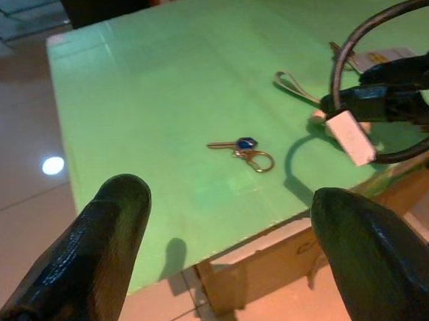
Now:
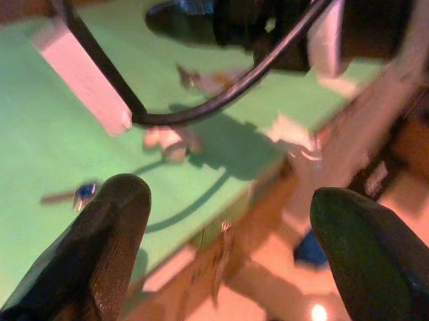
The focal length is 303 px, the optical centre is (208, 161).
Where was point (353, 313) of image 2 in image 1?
on the gripper
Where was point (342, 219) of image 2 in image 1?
on the gripper
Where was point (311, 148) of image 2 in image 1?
out of view
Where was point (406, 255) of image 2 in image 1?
on the gripper
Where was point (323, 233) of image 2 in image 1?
on the gripper
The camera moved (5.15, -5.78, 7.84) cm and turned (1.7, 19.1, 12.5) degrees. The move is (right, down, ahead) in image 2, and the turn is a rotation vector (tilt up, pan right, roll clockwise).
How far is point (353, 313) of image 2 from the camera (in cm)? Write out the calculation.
Match in image 1: it moves with the camera, so can't triangulate
Depth ≈ 7.9 cm
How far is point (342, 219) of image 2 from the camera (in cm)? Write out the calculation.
Match in image 1: it moves with the camera, so can't triangulate
Depth ≈ 8.5 cm
